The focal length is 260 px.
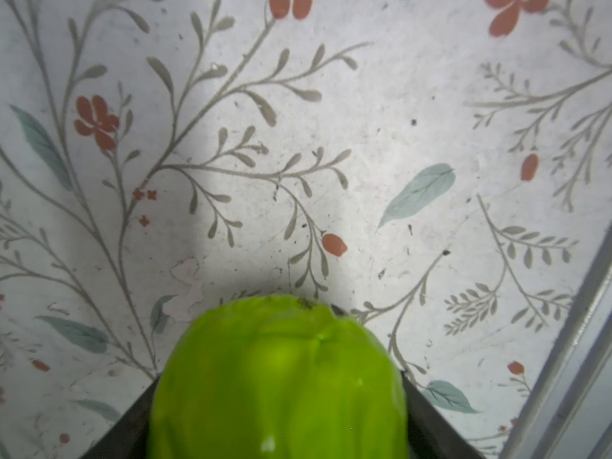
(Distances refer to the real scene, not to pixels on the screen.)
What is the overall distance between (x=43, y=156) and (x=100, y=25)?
4.7 centimetres

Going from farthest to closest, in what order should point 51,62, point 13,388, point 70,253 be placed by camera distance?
point 13,388 > point 70,253 > point 51,62

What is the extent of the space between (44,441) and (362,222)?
8.21 inches

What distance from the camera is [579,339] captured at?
126 mm

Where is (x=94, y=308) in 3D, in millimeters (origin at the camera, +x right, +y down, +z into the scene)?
(-94, 33, 106)

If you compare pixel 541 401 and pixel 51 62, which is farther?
pixel 541 401

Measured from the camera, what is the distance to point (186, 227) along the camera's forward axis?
3.78 inches

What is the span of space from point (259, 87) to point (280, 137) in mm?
16

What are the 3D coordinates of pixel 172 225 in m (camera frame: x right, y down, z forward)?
(-0.052, -0.001, 0.095)

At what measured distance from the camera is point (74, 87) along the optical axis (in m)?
0.077

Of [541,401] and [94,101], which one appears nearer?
[94,101]

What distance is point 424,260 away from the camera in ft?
0.352

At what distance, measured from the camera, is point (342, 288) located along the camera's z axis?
0.110 metres

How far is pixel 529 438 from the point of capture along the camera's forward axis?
14.9 cm

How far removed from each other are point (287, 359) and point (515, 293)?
4.18 inches

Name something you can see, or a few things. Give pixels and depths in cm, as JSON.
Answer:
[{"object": "floral mat", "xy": [373, 138], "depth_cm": 9.0}, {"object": "bare custard apple", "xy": [277, 378], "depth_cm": 5.9}]

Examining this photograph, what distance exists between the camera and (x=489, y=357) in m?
0.127

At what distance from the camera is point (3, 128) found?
0.260ft
